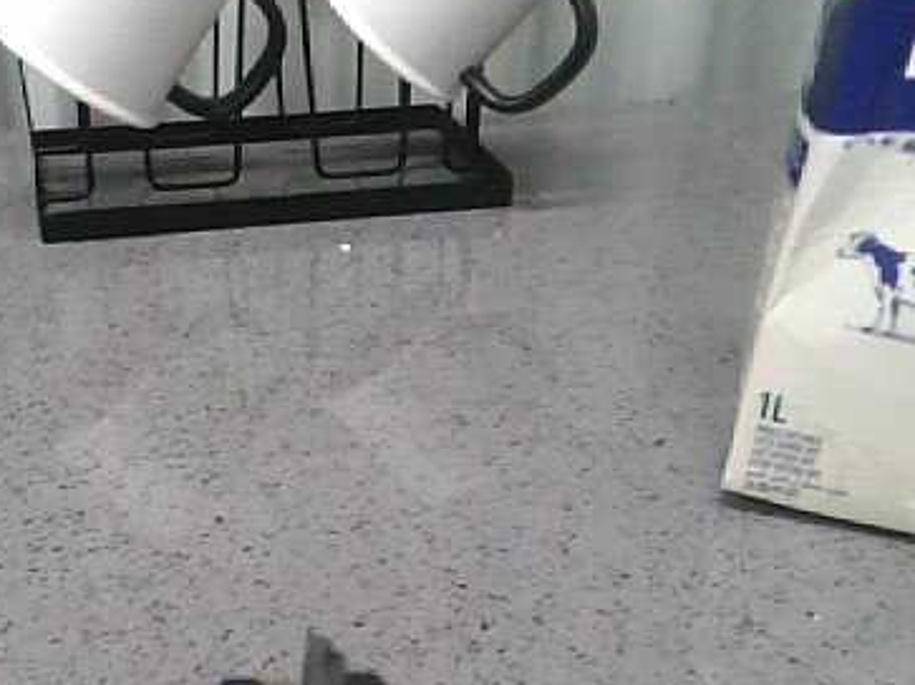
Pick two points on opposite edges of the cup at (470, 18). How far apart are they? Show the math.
Actual size ≈ 10.8 cm
Opposite edges: (341, 18), (596, 18)
Size in the image = 596 − 341 = 255 px
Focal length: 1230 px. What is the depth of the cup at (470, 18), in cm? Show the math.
Depth = focal length × actual size / size in the image = 1230 × 10.8 / 255 = 52.1 cm
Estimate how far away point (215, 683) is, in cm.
30.8
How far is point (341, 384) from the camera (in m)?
0.443
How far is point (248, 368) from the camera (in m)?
0.453
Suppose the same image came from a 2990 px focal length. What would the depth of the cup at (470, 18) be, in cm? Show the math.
Depth = focal length × actual size / size in the image = 2990 × 10.8 / 255 = 126.6 cm
